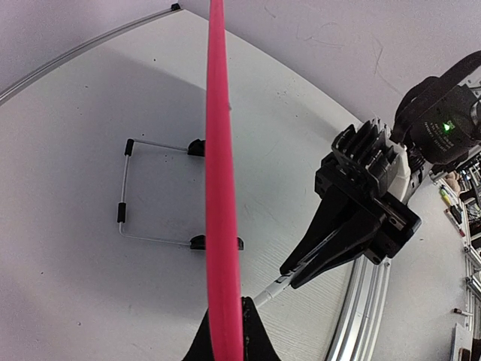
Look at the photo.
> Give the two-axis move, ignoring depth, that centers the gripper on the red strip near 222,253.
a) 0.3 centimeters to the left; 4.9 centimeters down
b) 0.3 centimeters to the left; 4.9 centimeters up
b) 0.3 centimeters to the left; 4.9 centimeters up
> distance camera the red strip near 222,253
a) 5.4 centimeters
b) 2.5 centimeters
a) 5.4 centimeters
